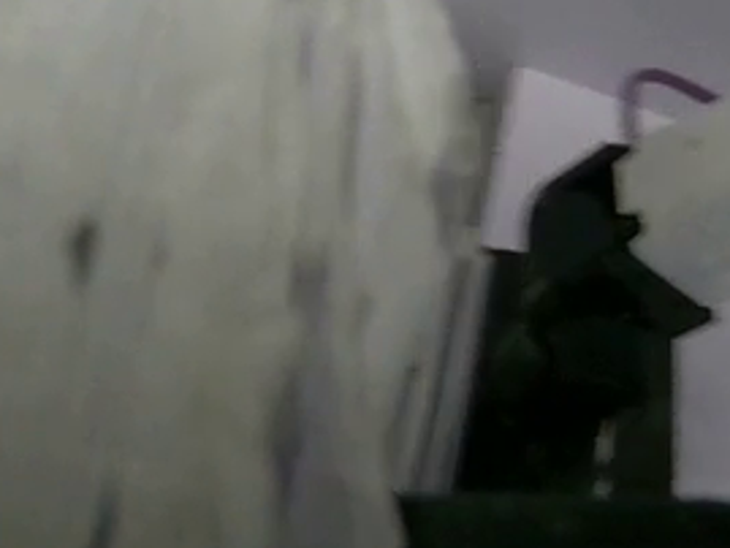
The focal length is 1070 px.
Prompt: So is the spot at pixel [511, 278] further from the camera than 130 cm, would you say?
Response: no

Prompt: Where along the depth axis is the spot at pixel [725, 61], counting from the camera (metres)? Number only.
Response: 0.74

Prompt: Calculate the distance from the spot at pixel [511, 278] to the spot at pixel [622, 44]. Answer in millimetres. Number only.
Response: 219

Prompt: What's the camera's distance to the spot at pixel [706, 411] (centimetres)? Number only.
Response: 63

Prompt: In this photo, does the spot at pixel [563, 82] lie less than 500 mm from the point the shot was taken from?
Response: no

